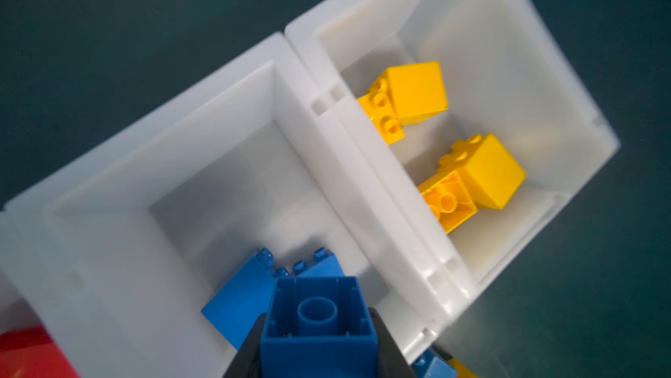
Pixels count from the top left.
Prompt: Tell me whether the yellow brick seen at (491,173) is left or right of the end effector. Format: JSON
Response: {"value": "right"}

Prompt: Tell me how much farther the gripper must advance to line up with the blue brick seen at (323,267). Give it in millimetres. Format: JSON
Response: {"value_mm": 61}

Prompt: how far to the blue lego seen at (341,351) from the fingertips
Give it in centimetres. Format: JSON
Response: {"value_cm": 2.5}

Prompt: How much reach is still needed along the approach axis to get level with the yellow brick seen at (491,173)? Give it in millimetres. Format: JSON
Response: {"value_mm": 89}

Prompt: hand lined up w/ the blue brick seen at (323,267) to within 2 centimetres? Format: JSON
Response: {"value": false}

